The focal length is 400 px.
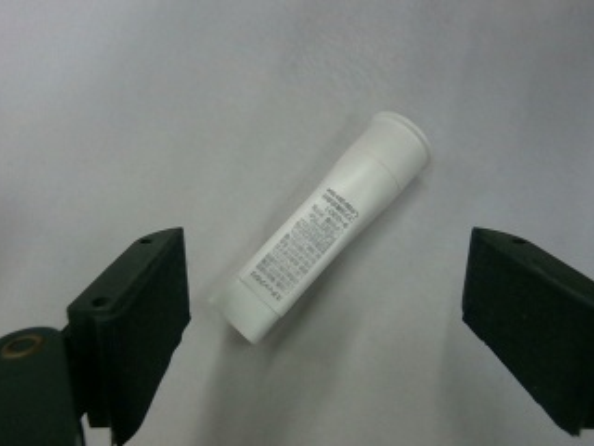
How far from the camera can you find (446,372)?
141mm

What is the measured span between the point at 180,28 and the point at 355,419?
0.180 meters

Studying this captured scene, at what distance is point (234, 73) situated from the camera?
7.03 inches

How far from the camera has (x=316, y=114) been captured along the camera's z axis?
0.173 m

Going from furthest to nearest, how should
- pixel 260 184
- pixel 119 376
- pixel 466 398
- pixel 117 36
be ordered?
pixel 117 36 > pixel 260 184 > pixel 466 398 > pixel 119 376

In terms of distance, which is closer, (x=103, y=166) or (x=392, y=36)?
(x=103, y=166)

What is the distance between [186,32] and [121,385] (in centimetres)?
16.6

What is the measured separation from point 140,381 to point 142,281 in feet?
0.060

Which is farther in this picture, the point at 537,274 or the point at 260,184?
the point at 260,184

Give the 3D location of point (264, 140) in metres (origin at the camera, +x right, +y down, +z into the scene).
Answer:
(-0.014, -0.034, 0.168)

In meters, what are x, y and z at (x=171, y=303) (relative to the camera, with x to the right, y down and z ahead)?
(-0.028, 0.018, 0.088)

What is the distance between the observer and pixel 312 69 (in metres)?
0.180

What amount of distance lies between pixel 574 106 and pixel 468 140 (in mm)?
52

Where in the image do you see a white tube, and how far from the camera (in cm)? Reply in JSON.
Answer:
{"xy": [327, 223], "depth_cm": 13.5}

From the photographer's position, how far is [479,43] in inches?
7.33

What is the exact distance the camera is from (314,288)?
0.149 m

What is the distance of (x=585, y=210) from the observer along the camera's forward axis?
0.528 feet

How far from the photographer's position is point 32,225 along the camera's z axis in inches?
6.09
